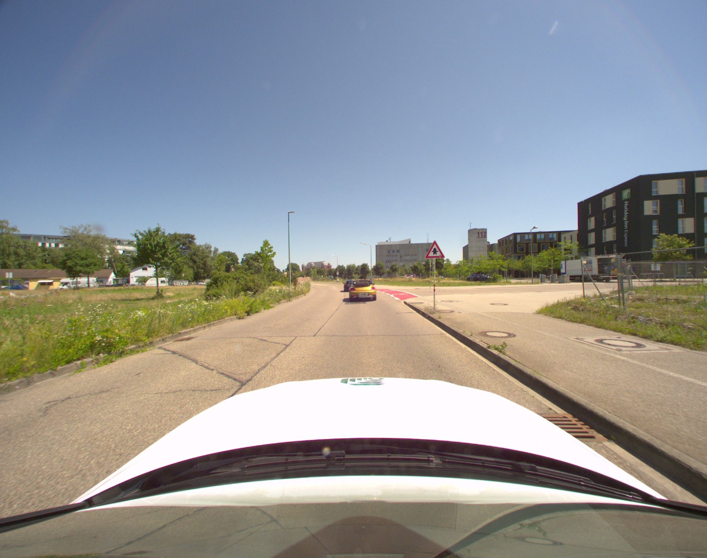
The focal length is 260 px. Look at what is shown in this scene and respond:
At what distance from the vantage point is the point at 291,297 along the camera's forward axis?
20499 mm

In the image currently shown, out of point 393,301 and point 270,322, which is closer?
point 270,322

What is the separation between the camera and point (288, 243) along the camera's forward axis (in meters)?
26.0

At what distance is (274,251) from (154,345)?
71.8 ft

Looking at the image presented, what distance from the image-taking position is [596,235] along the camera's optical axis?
51.6m

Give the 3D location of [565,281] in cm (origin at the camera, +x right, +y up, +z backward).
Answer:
(2730, -46, -3490)

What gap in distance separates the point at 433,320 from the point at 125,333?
27.0ft

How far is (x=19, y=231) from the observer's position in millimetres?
73741

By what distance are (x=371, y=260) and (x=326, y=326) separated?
49250 millimetres

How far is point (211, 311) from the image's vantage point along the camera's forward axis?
397 inches

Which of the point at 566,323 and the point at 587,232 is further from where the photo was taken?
the point at 587,232

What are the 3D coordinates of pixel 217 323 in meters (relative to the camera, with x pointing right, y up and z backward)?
(-5.14, -1.64, -9.62)

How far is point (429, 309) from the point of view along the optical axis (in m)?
10.3

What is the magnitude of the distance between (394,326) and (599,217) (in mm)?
63293

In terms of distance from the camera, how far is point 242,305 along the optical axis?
39.0ft

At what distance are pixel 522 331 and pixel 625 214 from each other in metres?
57.4

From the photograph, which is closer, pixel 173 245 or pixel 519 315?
pixel 519 315

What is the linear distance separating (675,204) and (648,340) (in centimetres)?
5671

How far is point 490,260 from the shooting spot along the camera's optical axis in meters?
48.9

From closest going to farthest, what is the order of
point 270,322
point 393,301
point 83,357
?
point 83,357 → point 270,322 → point 393,301

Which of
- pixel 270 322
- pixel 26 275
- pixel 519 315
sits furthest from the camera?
pixel 26 275

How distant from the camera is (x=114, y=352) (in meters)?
5.37

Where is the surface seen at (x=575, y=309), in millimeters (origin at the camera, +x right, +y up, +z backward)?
(7128, -1037, -8667)
